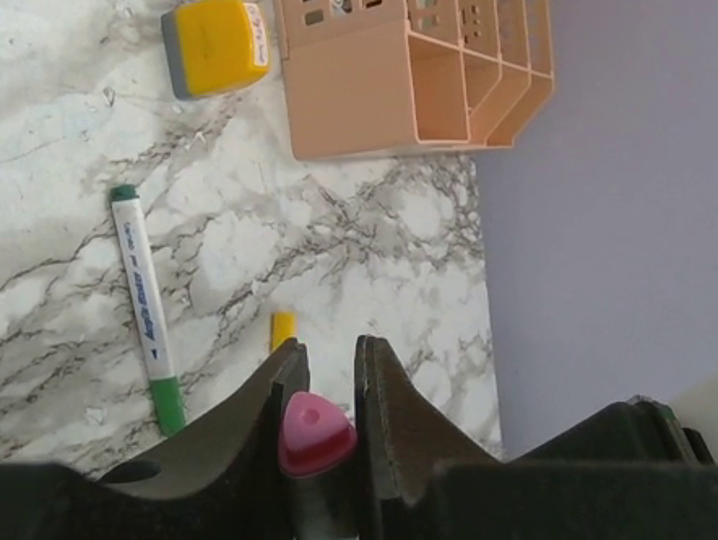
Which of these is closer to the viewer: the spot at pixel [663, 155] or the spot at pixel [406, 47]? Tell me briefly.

The spot at pixel [406, 47] is nearer the lens.

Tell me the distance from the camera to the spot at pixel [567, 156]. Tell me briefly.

Roughly 65.9 centimetres from the viewpoint.

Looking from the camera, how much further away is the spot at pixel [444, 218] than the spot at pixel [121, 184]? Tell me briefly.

31.4 centimetres farther.

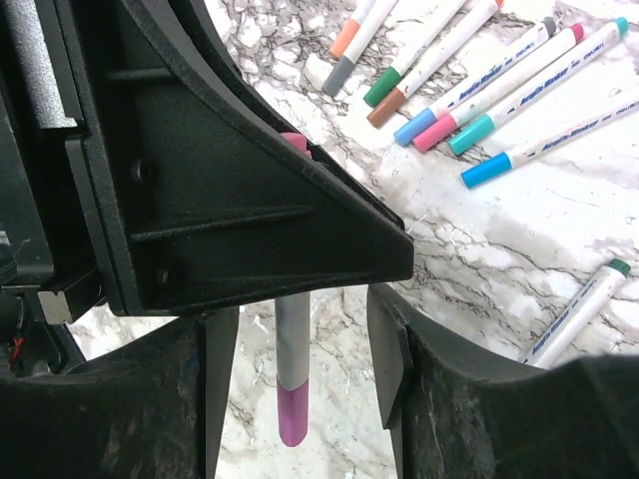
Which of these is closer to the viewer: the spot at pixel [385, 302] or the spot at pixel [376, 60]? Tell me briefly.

The spot at pixel [385, 302] is nearer the lens.

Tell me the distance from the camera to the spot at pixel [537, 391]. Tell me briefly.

Roughly 4.2 centimetres from the viewpoint.

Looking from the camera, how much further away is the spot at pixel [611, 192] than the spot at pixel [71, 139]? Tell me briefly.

14.2 centimetres farther.

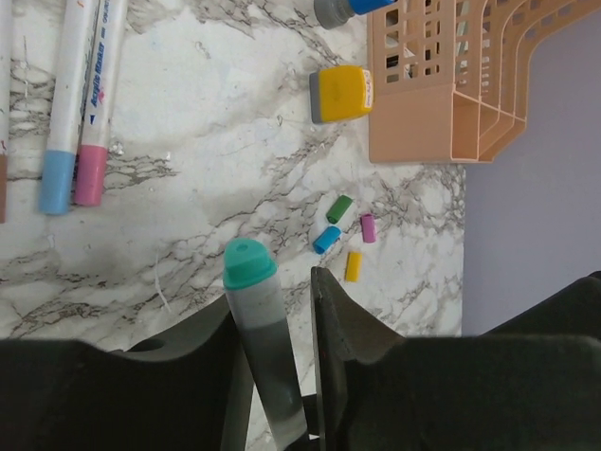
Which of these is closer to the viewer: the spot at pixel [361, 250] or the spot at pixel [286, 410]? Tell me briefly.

The spot at pixel [286, 410] is nearer the lens.

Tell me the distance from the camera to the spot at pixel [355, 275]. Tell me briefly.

Roughly 38.1 centimetres from the viewpoint.

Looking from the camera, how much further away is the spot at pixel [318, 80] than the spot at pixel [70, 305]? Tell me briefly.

12.3 centimetres farther.

